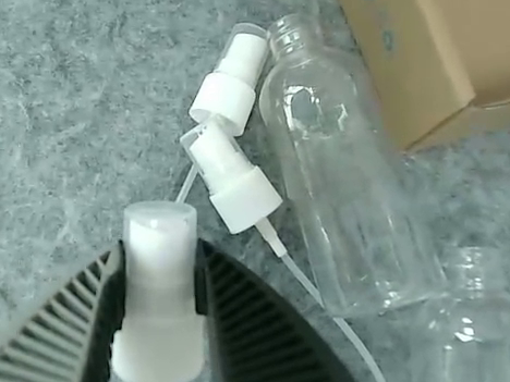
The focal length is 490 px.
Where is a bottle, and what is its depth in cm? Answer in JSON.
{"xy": [374, 263], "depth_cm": 19.2}
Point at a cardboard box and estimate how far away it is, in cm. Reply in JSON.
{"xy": [408, 16], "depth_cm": 16.9}
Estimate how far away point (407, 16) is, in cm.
16.9
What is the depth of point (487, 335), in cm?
18.2
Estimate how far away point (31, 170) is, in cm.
21.0
